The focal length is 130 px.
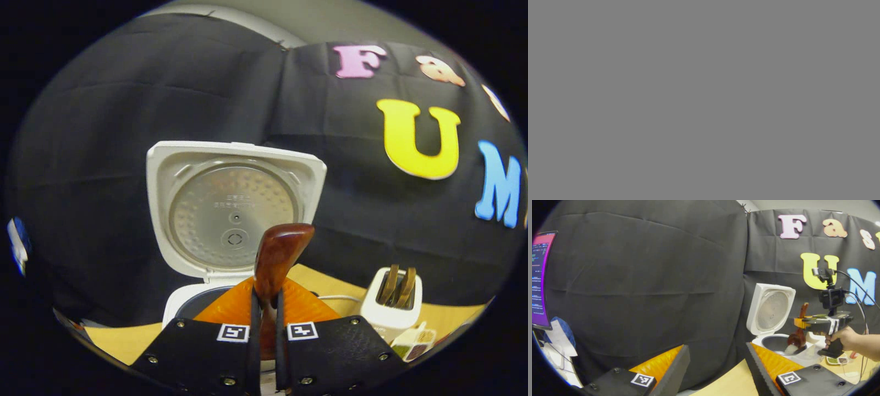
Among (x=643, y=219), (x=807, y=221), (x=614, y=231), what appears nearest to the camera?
(x=614, y=231)

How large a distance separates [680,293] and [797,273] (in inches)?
36.56

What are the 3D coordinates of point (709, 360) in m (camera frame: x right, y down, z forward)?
(0.023, 0.610, 0.997)

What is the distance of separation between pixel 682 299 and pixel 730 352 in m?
0.783

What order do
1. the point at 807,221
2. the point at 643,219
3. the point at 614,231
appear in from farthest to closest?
the point at 807,221 → the point at 643,219 → the point at 614,231

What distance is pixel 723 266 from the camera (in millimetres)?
968

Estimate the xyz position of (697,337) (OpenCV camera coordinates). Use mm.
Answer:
(-66, 321, 895)

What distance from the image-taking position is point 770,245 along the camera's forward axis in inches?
40.07

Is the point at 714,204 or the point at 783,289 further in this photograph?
the point at 714,204

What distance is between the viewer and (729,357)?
1.132 metres

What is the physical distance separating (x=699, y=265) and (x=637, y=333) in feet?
1.943

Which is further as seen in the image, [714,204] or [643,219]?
[714,204]

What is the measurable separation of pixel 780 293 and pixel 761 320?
0.157 metres

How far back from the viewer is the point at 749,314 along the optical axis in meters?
0.496

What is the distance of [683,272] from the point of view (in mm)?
730

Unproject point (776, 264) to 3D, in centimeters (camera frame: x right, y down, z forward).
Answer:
(61.9, -32.7, 97.7)

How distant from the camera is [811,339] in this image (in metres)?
0.473

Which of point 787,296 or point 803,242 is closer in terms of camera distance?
point 787,296

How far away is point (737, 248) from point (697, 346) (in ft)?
3.296

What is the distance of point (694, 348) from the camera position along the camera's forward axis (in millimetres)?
885

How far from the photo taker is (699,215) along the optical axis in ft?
2.322

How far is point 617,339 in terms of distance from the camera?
0.499m

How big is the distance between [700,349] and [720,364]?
0.368 meters
